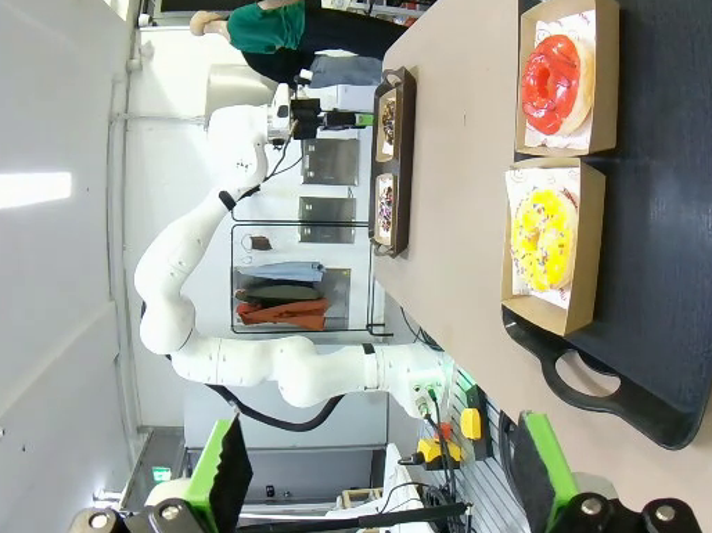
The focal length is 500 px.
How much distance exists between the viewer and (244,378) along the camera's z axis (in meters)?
1.091

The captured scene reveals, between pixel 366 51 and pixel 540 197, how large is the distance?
2746 mm

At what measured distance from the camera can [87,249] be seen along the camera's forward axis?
10.923ft

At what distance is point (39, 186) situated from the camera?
2515 mm

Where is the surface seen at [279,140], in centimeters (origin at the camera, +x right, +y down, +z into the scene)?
(-16.3, -26.7, 103.5)

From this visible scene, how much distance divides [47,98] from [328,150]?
2484 mm

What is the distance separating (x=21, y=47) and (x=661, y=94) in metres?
2.839

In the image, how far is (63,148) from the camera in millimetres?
2786

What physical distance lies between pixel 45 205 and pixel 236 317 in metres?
2.130

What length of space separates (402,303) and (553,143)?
64.3cm

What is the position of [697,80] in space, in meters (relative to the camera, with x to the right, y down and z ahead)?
(0.227, -0.127, 0.265)

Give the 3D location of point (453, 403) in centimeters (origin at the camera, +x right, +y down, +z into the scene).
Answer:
(21.4, 30.0, 106.0)

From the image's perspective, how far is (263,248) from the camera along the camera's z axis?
4394mm

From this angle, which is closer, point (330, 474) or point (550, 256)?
point (550, 256)

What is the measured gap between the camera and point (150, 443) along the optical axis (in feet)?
14.283

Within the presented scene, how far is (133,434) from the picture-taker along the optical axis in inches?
165.81

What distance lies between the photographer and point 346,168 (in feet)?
14.601

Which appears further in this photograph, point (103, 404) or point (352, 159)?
point (352, 159)

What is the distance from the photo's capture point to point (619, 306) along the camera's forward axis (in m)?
0.359

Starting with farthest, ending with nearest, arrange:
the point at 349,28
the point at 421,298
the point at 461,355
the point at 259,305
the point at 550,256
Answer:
the point at 259,305 > the point at 349,28 > the point at 421,298 > the point at 461,355 > the point at 550,256

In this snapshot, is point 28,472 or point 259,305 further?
point 259,305

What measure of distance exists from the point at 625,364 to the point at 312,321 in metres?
4.140

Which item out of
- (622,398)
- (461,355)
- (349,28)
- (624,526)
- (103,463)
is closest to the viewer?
(624,526)
